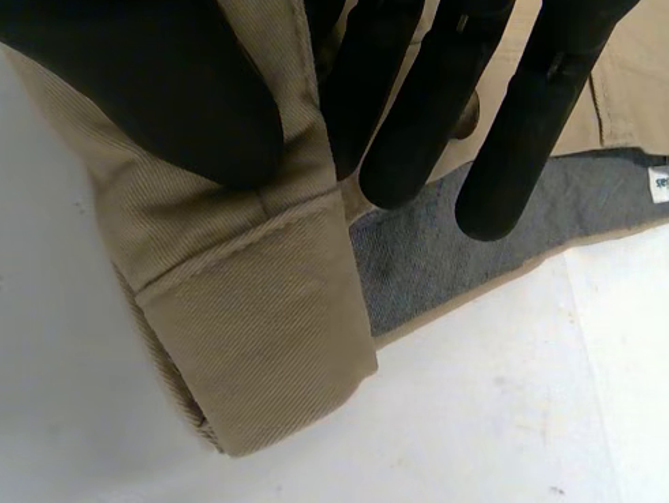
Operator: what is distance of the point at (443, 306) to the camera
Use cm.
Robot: 17.1
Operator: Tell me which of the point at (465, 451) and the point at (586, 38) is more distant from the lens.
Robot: point at (465, 451)
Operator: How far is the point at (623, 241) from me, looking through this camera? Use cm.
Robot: 23.4
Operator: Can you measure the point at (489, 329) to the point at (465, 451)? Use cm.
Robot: 4.0
